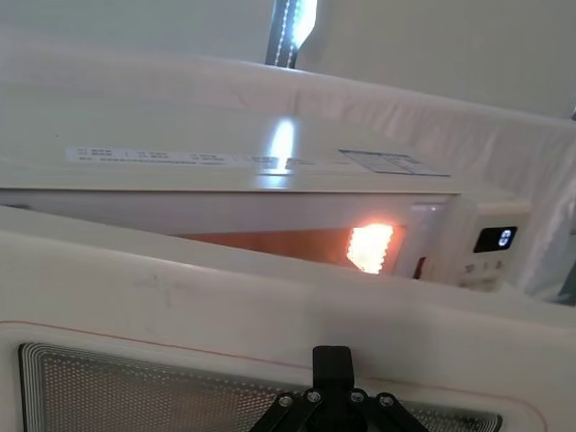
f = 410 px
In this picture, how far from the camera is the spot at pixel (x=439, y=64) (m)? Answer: The spot at pixel (x=439, y=64) sits about 1.00 m away.
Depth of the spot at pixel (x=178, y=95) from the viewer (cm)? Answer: Estimated at 51 cm.
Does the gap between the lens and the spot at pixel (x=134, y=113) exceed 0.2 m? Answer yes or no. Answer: yes
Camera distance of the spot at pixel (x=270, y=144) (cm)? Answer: The spot at pixel (x=270, y=144) sits about 36 cm away.
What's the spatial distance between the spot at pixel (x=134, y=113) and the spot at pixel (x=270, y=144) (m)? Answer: That's roughly 0.13 m.
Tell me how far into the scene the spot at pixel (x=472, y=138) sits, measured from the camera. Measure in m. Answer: Roughly 0.83 m.
